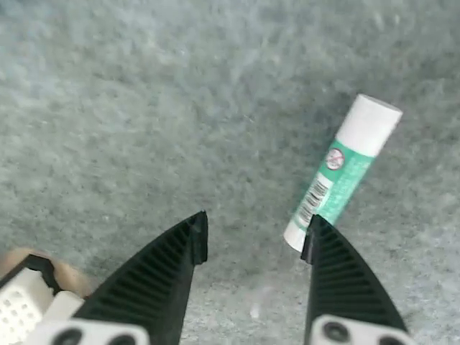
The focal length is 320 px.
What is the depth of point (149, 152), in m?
0.167
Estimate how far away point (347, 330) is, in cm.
7.4
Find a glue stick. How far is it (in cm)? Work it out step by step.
Position in the image: (343, 172)
Endpoints: (320, 165), (357, 185)
Size in the image = sqrt((357 - 320)^2 + (185 - 165)^2) = 42 px
Actual size: about 1.9 cm
Distance = focal length * actual size / size in the image = 320 * 1.9 / 42 = 14.5 cm
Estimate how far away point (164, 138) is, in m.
0.164
